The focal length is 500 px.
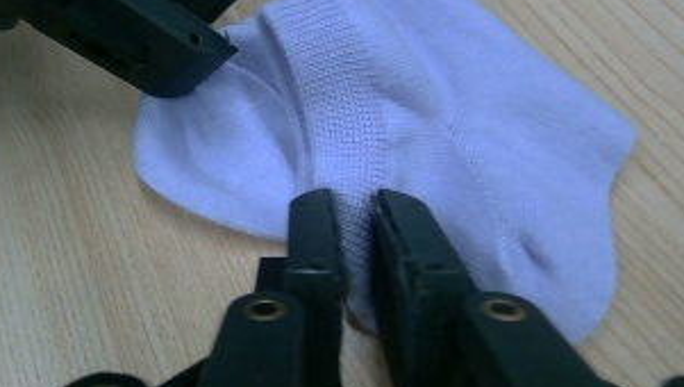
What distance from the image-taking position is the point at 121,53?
0.109 metres

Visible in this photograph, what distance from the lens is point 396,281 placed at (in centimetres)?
7.8

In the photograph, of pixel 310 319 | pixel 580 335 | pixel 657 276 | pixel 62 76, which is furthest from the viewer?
pixel 62 76

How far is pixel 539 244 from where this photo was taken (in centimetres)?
9.3

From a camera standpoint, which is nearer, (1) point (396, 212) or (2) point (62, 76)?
(1) point (396, 212)

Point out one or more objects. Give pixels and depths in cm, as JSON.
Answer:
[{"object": "crumpled lilac sock", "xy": [421, 144], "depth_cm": 10.1}]

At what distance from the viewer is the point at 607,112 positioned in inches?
4.14

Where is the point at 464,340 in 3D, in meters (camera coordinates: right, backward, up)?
(0.016, -0.067, -0.020)

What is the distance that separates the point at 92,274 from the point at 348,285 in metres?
0.064

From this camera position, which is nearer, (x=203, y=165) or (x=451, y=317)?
(x=451, y=317)

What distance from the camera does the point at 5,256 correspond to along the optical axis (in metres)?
0.115

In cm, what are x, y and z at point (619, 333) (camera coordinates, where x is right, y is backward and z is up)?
(5.6, -10.3, -2.8)

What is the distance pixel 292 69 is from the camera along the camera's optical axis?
0.093 meters

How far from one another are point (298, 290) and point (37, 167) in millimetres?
96

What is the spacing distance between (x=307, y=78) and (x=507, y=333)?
0.057 metres

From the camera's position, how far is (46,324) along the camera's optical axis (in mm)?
107

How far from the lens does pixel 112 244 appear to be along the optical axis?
4.58 inches

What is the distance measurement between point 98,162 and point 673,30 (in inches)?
6.47
